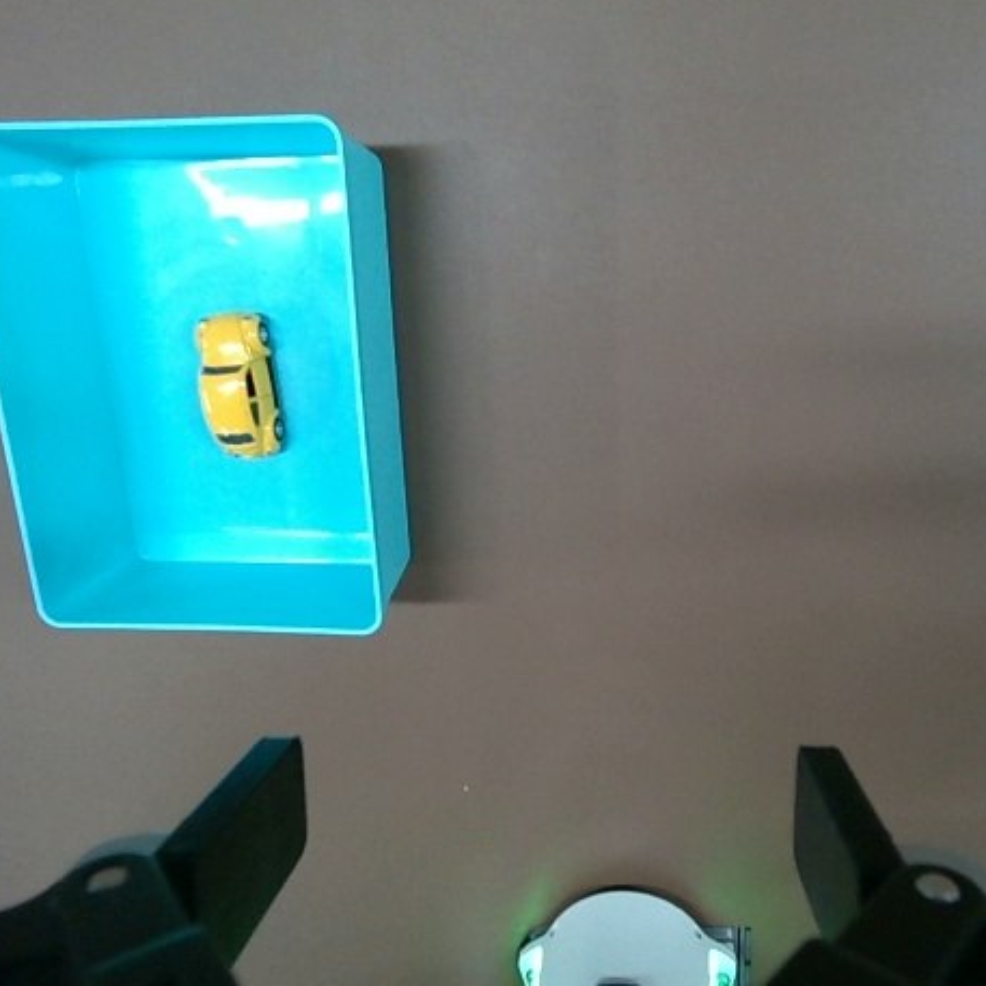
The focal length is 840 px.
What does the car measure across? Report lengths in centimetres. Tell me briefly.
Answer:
4.9 cm wide.
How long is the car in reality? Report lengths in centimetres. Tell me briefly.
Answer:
10.4 cm or so.
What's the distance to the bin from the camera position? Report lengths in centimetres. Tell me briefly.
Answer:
57.9 cm from the camera.
